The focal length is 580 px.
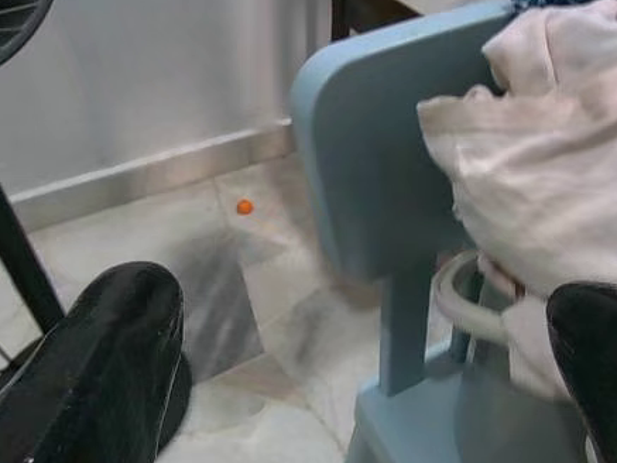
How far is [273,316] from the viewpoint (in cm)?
101.5

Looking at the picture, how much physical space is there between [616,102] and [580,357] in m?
0.200

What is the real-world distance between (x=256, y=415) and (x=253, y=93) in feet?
2.181

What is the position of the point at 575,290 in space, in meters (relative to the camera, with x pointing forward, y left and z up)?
(0.095, -0.046, -0.010)

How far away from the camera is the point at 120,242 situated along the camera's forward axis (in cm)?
112.7

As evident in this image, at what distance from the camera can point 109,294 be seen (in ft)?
0.285

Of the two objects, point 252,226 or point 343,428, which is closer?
point 343,428

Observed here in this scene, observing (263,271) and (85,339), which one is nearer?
(85,339)

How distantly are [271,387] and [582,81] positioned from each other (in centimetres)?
75.8

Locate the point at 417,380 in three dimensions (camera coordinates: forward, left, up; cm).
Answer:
(57.8, -11.2, -15.3)

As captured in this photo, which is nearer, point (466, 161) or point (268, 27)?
point (466, 161)

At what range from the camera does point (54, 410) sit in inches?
2.41

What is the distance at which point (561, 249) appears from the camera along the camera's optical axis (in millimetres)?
244

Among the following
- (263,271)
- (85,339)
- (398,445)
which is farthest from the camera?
(263,271)

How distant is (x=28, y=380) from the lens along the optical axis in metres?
0.066

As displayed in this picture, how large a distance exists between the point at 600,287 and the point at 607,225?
165mm

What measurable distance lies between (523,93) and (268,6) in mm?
931

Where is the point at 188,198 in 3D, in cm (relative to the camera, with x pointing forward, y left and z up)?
(121.8, 25.2, 6.9)

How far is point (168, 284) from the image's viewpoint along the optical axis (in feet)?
0.321

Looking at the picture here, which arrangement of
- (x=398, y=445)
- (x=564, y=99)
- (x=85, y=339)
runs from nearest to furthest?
(x=85, y=339) < (x=564, y=99) < (x=398, y=445)

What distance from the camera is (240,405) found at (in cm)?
89.9

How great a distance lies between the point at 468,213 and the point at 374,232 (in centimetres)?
14.3

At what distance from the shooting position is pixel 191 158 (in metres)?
1.212
